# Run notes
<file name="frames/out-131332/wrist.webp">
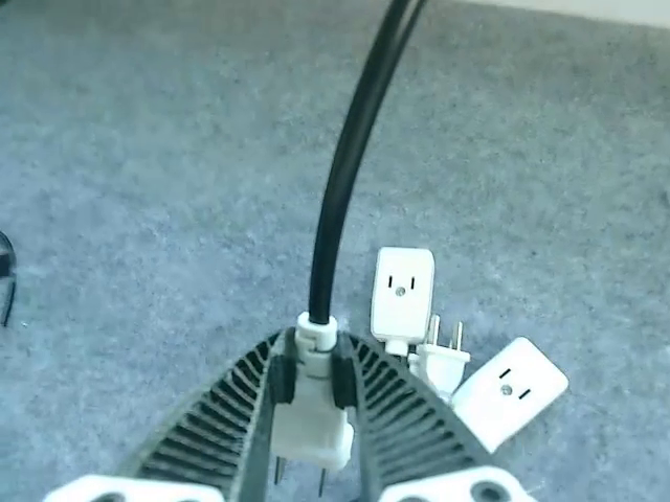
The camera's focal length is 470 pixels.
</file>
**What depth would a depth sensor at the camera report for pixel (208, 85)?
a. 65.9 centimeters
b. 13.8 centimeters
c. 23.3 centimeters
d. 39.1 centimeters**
d

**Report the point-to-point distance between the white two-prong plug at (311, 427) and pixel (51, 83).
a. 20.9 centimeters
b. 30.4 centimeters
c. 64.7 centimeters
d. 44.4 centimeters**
d

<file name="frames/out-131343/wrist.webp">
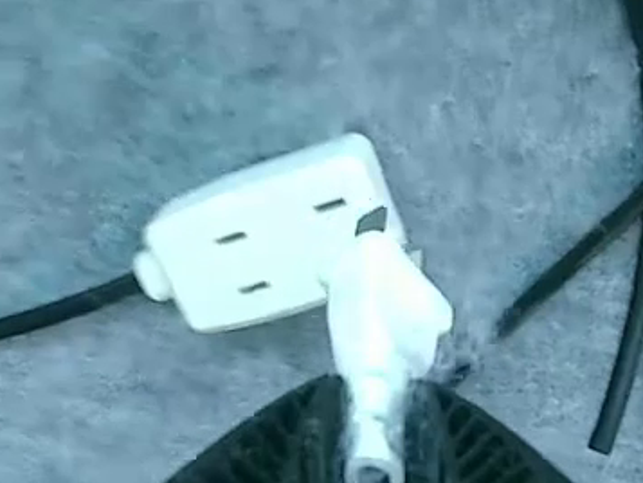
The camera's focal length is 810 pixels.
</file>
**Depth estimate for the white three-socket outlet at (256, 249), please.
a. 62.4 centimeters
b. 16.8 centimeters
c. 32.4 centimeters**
b

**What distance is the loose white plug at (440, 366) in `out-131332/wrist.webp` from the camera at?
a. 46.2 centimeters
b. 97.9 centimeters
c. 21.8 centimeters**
c

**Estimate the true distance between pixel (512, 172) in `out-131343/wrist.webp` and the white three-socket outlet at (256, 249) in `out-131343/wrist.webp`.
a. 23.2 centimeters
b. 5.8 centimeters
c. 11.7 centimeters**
b

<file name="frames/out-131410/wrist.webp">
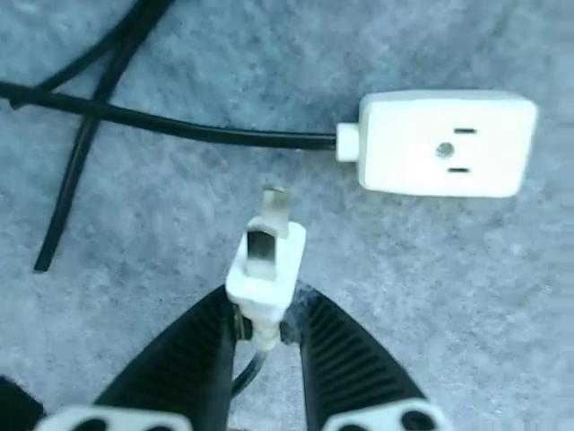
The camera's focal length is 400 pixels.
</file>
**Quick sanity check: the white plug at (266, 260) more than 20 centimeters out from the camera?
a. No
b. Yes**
a

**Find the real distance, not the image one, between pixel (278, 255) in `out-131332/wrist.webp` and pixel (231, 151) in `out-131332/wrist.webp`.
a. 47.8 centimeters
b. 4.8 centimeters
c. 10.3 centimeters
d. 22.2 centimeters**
c

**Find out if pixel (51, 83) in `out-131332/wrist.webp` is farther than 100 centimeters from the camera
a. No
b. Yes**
a

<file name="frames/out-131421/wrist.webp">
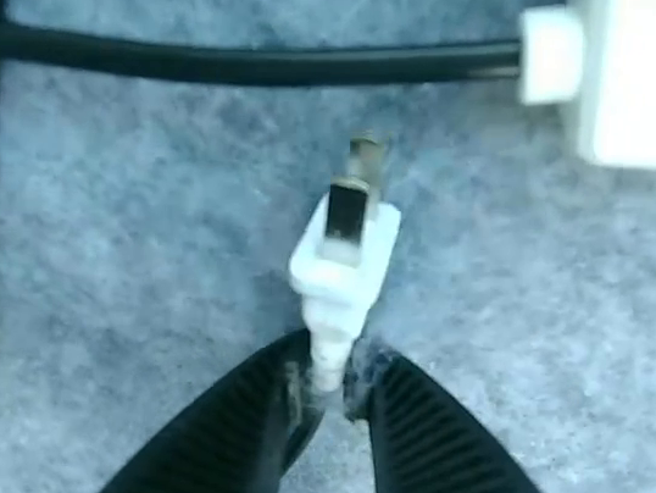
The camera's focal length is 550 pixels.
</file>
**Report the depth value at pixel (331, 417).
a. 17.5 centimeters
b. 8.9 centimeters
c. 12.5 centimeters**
c

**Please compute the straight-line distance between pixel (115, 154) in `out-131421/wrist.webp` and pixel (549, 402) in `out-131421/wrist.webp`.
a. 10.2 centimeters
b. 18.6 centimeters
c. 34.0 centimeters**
a

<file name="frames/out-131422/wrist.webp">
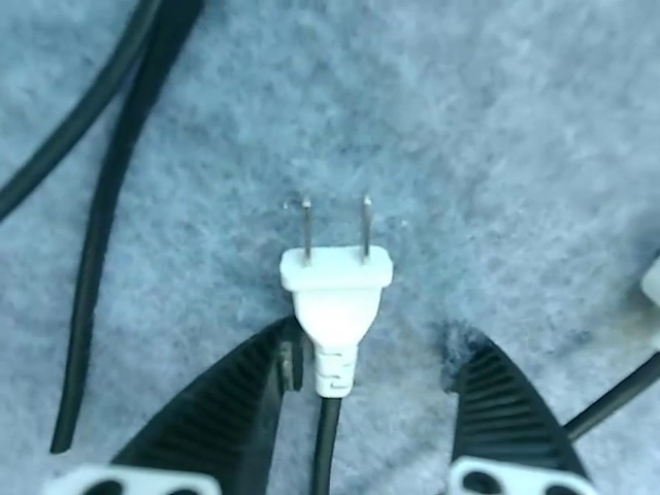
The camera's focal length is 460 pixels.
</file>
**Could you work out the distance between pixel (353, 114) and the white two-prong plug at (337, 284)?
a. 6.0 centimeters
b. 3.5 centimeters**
b

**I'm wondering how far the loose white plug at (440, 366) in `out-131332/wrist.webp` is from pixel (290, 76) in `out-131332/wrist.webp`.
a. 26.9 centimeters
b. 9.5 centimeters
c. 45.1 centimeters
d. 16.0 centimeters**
a

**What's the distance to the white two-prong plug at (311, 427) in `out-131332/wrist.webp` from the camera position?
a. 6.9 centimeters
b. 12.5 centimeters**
b

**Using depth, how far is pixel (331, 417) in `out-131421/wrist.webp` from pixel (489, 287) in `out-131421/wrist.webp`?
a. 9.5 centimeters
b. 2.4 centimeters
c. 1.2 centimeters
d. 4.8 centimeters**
d

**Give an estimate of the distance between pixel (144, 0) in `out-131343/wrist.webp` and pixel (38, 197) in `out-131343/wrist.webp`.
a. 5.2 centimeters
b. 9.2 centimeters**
a

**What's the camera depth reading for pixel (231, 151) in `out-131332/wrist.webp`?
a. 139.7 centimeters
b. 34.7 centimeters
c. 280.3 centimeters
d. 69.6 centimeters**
b

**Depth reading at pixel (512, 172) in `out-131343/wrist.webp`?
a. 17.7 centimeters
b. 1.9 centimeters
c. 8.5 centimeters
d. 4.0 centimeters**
a

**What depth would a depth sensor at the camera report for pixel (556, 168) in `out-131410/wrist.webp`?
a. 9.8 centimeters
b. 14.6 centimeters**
b

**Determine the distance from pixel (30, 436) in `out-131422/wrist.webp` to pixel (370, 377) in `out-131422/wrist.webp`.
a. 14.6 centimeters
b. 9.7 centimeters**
b

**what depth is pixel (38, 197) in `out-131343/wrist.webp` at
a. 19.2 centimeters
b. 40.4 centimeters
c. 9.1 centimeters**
a

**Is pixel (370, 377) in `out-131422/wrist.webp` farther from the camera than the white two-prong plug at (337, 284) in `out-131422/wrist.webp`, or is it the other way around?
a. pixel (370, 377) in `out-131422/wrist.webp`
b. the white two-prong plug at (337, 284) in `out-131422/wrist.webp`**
a

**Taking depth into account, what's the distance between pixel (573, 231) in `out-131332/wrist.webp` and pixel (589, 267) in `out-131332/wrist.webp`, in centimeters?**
2.4 centimeters

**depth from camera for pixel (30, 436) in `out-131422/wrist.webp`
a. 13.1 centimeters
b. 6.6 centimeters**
a

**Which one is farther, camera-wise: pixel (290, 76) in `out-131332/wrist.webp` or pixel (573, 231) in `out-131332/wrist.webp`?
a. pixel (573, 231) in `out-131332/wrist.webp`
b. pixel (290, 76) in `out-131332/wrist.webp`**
b

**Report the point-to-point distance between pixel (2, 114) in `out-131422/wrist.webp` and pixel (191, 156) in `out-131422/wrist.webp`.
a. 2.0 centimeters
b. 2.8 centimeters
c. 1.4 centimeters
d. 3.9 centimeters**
d

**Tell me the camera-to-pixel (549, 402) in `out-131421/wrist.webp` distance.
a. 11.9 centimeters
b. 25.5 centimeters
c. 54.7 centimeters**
a

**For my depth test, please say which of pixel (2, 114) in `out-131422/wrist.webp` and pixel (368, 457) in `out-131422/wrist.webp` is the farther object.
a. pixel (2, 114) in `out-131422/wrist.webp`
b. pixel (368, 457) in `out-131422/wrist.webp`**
b

